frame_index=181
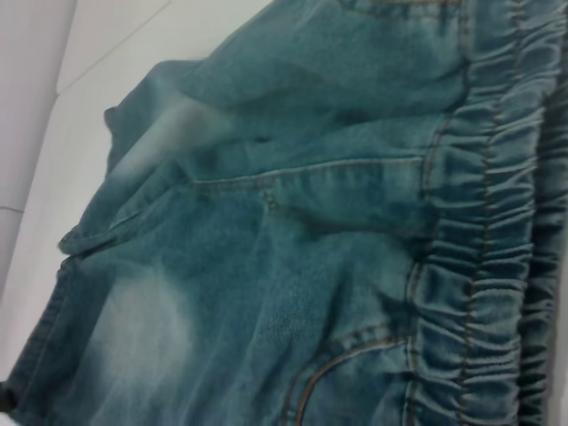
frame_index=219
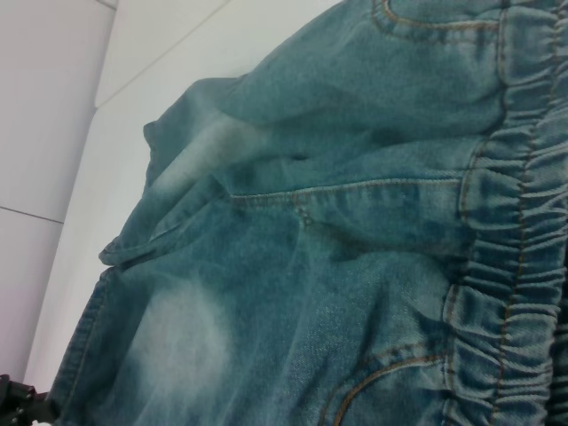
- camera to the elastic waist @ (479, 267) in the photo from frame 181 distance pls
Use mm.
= 212
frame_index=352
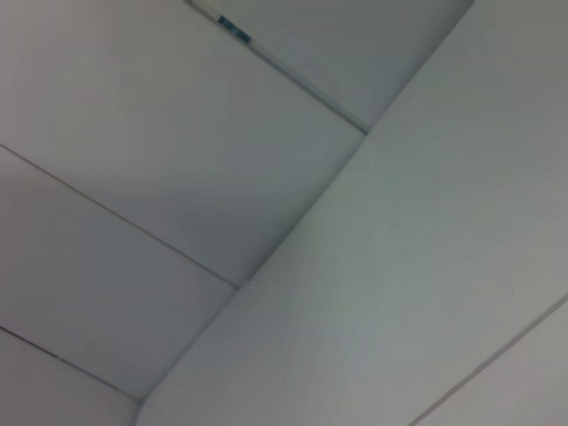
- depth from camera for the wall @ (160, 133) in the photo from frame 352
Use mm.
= 904
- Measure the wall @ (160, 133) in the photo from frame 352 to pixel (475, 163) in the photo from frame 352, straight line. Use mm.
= 553
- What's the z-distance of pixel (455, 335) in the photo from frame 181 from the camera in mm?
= 213
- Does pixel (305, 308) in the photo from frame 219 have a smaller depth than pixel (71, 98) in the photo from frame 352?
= Yes
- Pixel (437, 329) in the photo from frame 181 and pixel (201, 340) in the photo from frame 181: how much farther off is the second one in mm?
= 130
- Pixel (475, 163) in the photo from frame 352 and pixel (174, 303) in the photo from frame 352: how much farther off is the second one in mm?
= 508
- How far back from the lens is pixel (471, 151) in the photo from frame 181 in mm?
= 214
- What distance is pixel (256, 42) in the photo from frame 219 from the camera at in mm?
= 476
